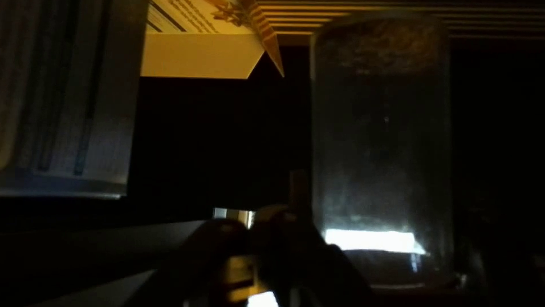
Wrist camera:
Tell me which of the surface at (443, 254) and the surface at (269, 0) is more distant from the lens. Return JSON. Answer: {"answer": "surface at (269, 0)"}
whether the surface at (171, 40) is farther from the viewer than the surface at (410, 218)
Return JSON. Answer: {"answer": true}
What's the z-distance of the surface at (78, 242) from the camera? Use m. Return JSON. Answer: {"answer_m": 0.183}
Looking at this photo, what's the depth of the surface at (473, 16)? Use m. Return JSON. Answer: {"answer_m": 0.244}
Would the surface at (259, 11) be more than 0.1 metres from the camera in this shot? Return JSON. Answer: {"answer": true}
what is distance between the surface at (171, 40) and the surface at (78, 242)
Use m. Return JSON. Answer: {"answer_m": 0.189}
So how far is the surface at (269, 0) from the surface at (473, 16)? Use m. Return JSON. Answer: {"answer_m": 0.121}
